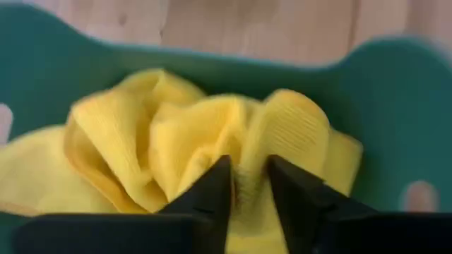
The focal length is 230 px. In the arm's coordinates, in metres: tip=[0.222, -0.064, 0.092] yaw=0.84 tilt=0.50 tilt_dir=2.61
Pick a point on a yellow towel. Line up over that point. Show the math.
Yellow towel: at (211, 141)
Spot straight below the gripper: (249, 169)
Offset right in the image ≈ -0.020 m
Offset up in the image ≈ 0.015 m
Image right, in the arm's axes = (cos(yaw), sin(yaw)) = (cos(0.84), sin(0.84)) = (0.667, 0.745)
Image up, in the arm's axes = (-sin(yaw), cos(yaw)) = (-0.745, 0.667)
Move = offset right * image right + offset up * image up = -0.020 * (0.667, 0.745) + 0.015 * (-0.745, 0.667) = (-0.025, -0.005) m
Target = tip + move = (0.222, -0.064) + (-0.025, -0.005) = (0.197, -0.069) m
Length of the move = sqrt((-0.025)^2 + (-0.005)^2) = 0.025 m
Lined up to begin with (within 0.02 m)? 0.025 >= 0.02, so no
